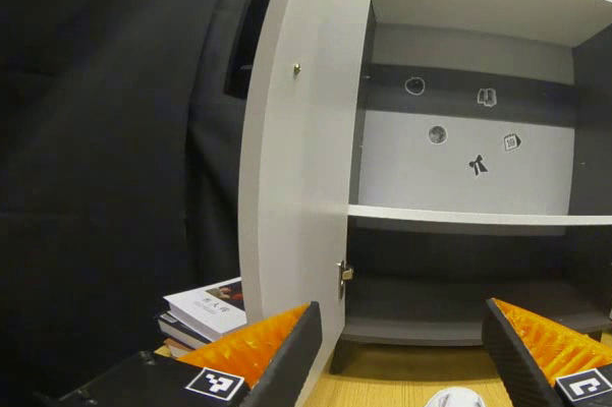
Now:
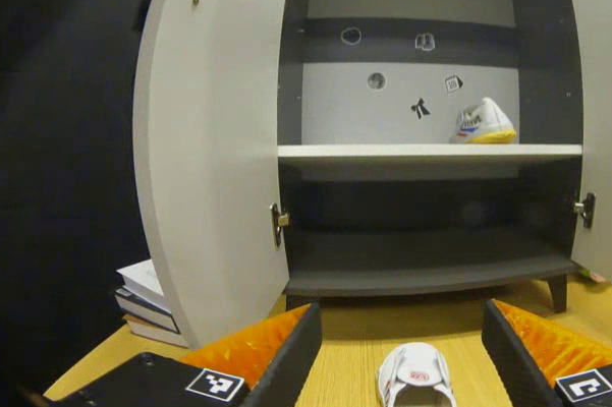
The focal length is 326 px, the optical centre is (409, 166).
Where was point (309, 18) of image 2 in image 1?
[373, 63]
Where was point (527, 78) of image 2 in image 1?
[582, 140]
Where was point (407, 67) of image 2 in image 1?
[468, 122]
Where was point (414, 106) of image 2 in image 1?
[473, 162]
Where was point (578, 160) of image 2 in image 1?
out of view
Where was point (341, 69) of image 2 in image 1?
[403, 120]
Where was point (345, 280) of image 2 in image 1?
[400, 334]
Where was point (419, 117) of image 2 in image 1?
[476, 174]
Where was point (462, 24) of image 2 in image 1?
[524, 80]
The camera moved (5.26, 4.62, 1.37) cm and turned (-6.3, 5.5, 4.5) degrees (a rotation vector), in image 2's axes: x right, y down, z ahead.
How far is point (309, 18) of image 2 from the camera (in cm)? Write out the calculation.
In image 1: (373, 63)
Lens distortion: too large to triangulate
Estimated depth ≈ 60.3 cm
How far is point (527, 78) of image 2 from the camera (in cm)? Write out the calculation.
In image 1: (582, 140)
Lens distortion: too large to triangulate
Estimated depth ≈ 62.9 cm
